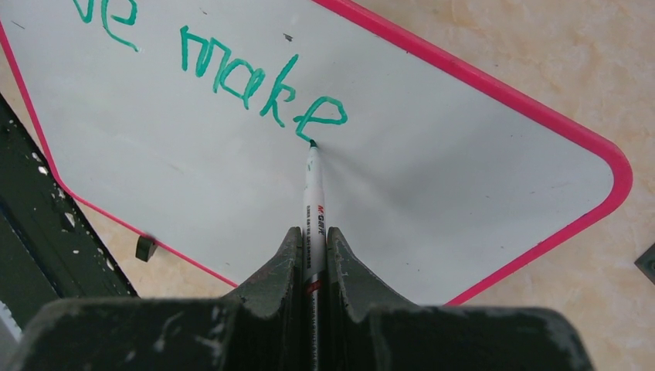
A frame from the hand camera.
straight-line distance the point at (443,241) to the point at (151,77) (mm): 192
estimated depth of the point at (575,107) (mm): 357
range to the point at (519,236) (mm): 168
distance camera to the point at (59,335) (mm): 31
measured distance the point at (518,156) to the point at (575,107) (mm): 294
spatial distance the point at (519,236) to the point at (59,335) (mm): 184
